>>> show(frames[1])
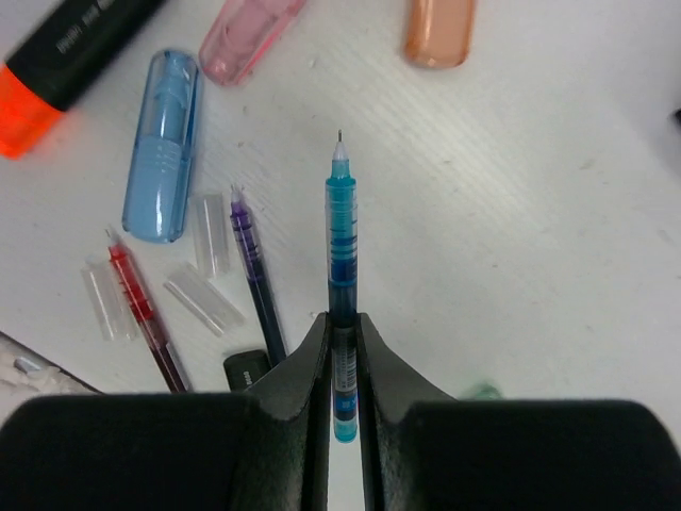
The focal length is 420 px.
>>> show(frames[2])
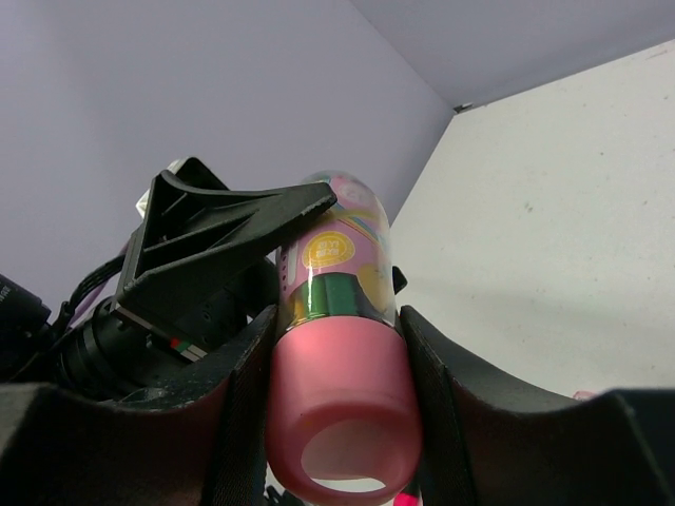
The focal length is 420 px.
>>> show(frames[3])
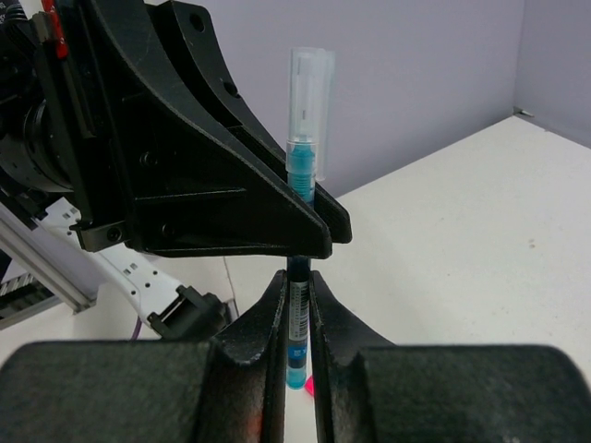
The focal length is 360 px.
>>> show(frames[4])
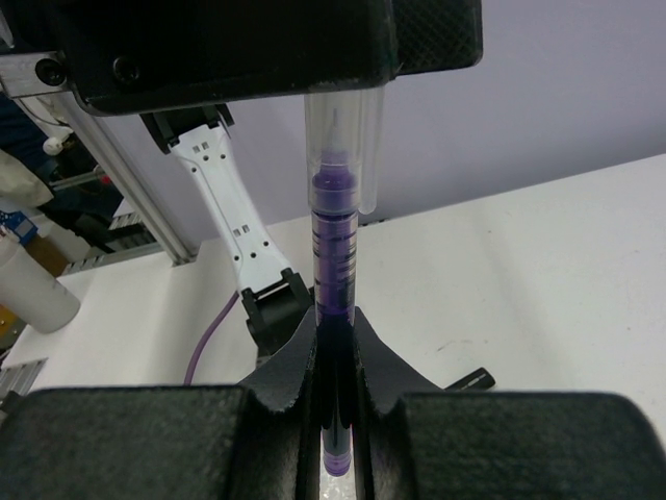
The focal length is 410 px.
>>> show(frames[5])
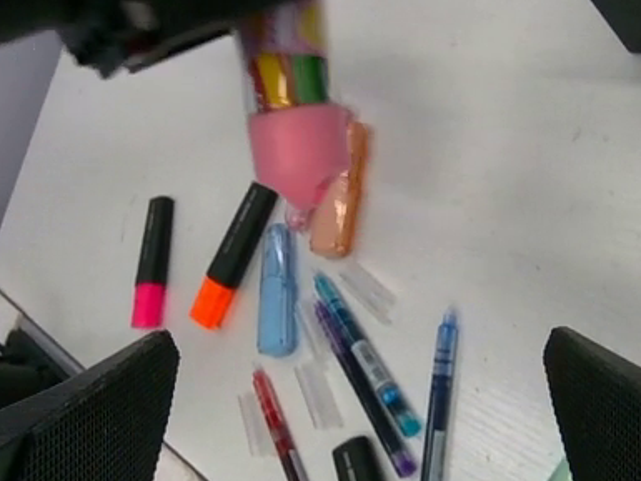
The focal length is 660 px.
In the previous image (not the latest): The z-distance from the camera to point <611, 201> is 59.2 cm.
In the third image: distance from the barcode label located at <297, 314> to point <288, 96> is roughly 59.4 cm
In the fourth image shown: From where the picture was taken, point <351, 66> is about 6.1 cm away.
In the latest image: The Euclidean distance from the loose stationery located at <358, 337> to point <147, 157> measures 29.8 cm.
